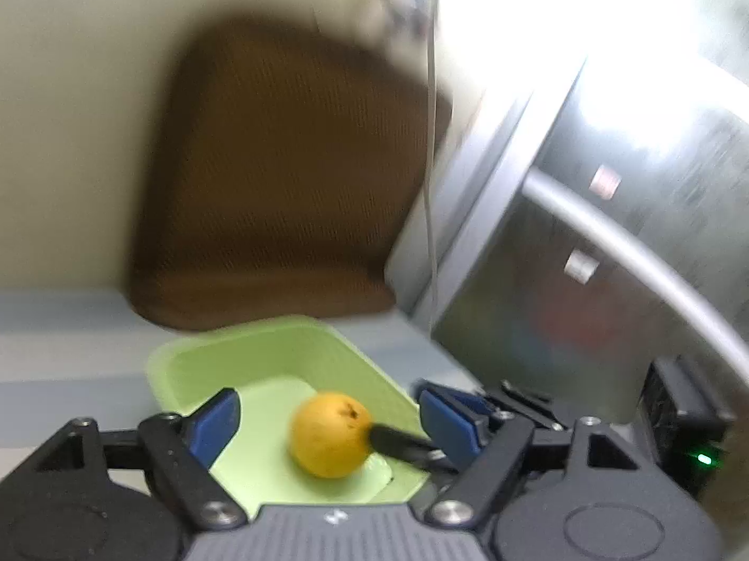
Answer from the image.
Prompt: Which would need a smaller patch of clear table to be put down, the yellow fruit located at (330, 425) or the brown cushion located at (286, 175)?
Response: the yellow fruit

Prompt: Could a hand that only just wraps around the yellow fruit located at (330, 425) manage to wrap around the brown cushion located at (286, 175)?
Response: no

